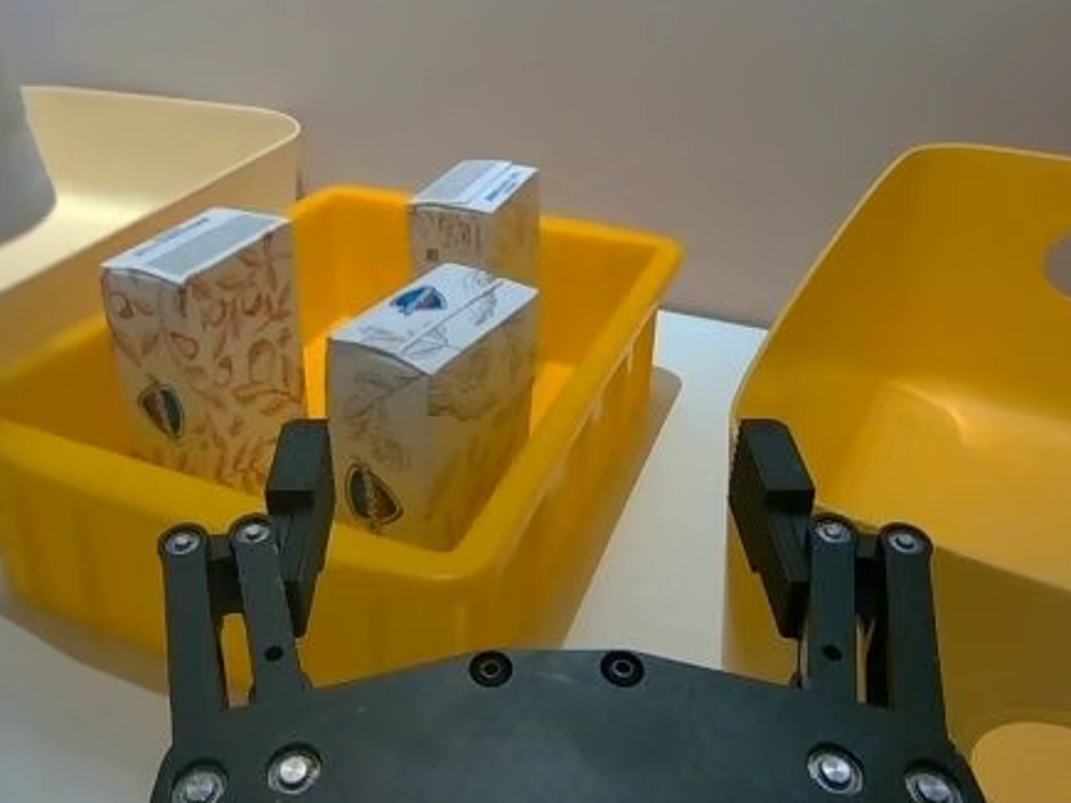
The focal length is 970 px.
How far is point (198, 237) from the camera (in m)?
0.329
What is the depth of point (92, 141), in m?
0.622
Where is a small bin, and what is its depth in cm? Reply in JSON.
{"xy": [82, 511], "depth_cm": 26.8}
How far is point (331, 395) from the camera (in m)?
0.270
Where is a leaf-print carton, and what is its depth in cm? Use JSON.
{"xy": [203, 301], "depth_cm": 30.7}
